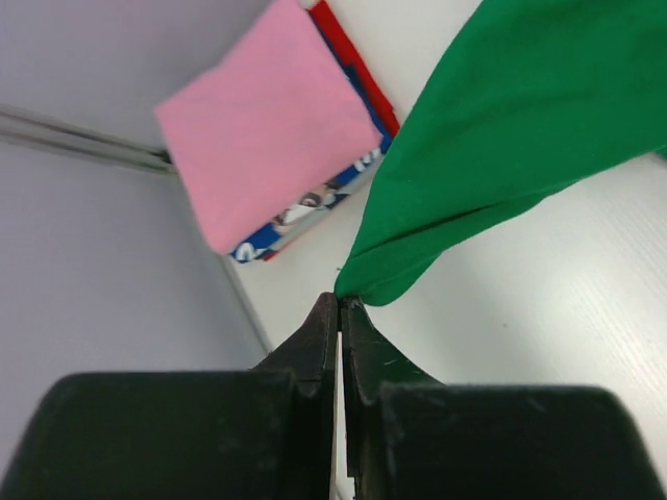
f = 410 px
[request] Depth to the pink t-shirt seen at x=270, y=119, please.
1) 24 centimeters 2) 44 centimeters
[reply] 2)
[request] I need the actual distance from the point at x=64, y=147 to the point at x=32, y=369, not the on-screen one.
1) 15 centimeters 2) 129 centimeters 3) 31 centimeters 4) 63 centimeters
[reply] 3)
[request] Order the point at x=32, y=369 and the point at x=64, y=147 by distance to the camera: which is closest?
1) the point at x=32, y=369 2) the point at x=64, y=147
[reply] 1)
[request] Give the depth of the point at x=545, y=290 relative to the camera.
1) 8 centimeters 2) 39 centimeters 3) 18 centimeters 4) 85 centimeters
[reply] 2)
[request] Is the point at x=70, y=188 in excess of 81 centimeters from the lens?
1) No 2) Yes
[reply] 1)
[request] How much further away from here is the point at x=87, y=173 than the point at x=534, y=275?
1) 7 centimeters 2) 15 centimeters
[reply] 2)
